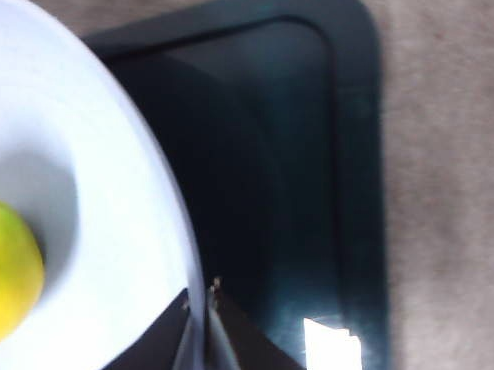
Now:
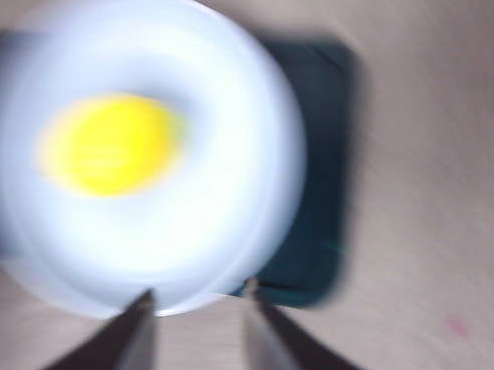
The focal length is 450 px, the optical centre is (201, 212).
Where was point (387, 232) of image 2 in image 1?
[462, 345]
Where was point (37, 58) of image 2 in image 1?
out of view
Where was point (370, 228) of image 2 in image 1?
[425, 338]
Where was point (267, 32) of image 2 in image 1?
[158, 2]
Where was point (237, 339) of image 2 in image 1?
out of view
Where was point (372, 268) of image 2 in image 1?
out of view
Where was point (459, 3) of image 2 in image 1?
out of view
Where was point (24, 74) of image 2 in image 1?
out of view
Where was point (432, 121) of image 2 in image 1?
out of view
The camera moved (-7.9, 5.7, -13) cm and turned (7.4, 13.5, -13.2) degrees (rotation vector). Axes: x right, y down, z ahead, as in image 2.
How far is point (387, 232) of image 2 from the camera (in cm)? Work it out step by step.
In image 1: (462, 345)
Lens distortion: small
Without the rotation = (462, 345) rotated by (-7.4, -13.5, 13.2) degrees = (305, 438)
Shift in y = 438 - 232 = 206 px
Pixels from centre = 438 - 212 = 226 px
Depth = (focal length × move down - pixels from centre × move ahead) / shift = (450 × 5.7 - 226 × (-13)) / 206 = (2565 - (-2938)) / 206 = 5503 / 206 = 26.7 cm
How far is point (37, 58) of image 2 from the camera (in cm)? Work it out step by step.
In image 1: out of view, so can't triangulate
Depth by eye ≈ 29.0 cm
